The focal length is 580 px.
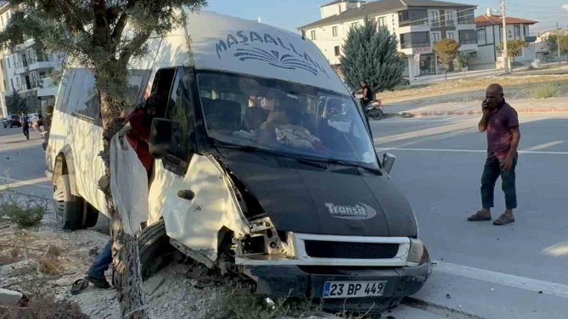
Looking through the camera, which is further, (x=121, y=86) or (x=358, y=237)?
(x=358, y=237)

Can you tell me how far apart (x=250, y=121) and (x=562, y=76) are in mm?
36699

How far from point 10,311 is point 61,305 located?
1.13 feet

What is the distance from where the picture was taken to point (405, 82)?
153ft

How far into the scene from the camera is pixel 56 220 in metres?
8.69

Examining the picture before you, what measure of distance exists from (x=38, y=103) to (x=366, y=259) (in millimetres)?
66443

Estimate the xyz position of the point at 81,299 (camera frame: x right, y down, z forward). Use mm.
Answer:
(-1701, 1178, 4984)

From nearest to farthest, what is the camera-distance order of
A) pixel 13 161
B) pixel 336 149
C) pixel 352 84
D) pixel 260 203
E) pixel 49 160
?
pixel 260 203 < pixel 336 149 < pixel 49 160 < pixel 13 161 < pixel 352 84

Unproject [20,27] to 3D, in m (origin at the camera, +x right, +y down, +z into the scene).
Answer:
(-1.47, -0.74, 3.29)

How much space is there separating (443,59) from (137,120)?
7482 centimetres

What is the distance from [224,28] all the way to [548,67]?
61.9 m

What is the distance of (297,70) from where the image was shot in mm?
5725

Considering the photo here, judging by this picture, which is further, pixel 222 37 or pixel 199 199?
pixel 222 37

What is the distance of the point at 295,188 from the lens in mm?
4409

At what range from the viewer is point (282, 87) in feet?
17.9

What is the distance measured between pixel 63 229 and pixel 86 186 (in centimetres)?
143

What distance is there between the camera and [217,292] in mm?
4575

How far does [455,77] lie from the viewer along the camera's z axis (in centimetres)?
6085

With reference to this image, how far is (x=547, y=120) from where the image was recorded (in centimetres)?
1647

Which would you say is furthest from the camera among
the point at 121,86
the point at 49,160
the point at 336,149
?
the point at 49,160

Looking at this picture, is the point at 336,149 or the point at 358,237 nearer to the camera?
the point at 358,237

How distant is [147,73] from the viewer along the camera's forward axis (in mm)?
5568

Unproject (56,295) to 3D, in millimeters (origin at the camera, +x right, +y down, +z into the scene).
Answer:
(-1955, 1171, 5112)
